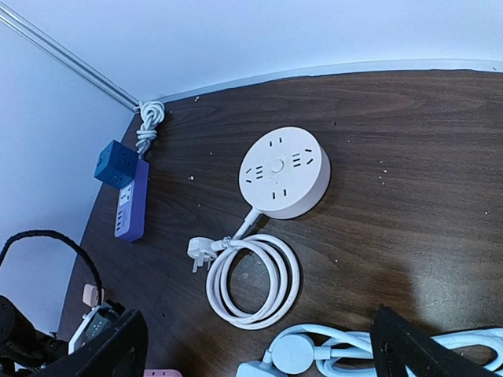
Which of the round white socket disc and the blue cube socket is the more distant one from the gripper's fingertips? the blue cube socket
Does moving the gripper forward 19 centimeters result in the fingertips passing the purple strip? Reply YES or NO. NO
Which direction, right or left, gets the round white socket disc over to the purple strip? left
